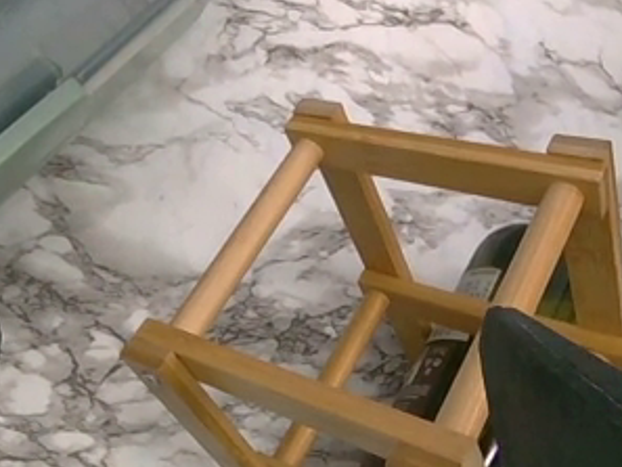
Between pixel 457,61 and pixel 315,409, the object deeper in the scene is pixel 457,61.
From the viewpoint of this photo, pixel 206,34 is 517 mm away.
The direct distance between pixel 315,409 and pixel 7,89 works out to 166 mm.
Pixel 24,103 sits 320 mm from the camera.
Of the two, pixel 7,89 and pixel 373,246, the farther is pixel 373,246.
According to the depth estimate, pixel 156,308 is 451 mm from the camera.
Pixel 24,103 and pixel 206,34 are 216 mm apart.
